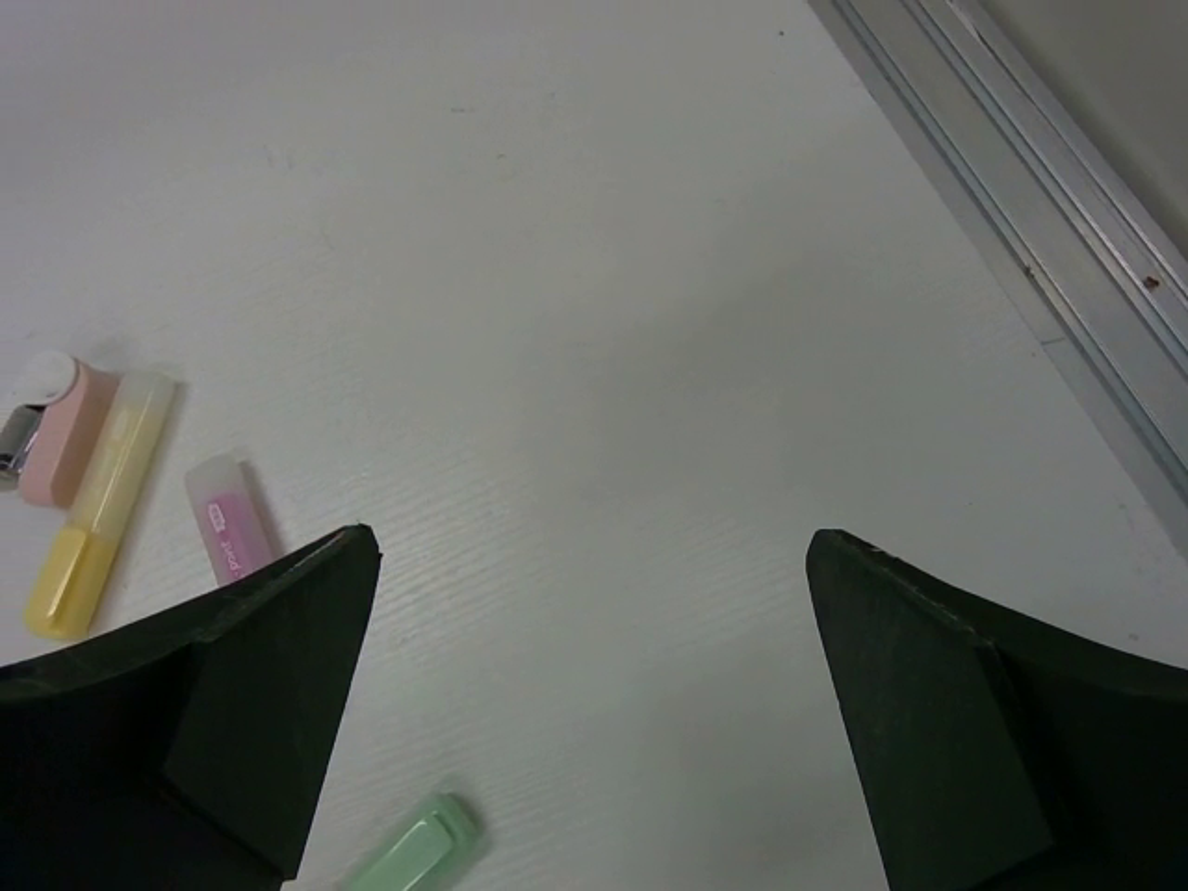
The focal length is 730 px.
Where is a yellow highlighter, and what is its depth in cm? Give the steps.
Position in the image: (71, 580)
Opposite edges: (49, 637), (153, 371)
Size in pixels = √((153 − 49)² + (637 − 371)²) = 286 px
Actual size ≈ 11.7 cm
Depth = focal length × actual size ÷ size in pixels = 730 × 11.7 ÷ 286 = 29.9 cm
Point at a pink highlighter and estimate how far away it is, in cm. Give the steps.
Position in the image: (236, 542)
Opposite edges: (199, 528), (254, 507)
Size in pixels = √((254 − 199)² + (528 − 507)²) = 59 px
Actual size ≈ 2.3 cm
Depth = focal length × actual size ÷ size in pixels = 730 × 2.3 ÷ 59 = 28.5 cm
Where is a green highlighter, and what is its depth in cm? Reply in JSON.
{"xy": [427, 854], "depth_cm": 24.5}
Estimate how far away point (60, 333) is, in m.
0.35
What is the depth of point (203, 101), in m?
0.38
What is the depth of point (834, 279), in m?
0.31
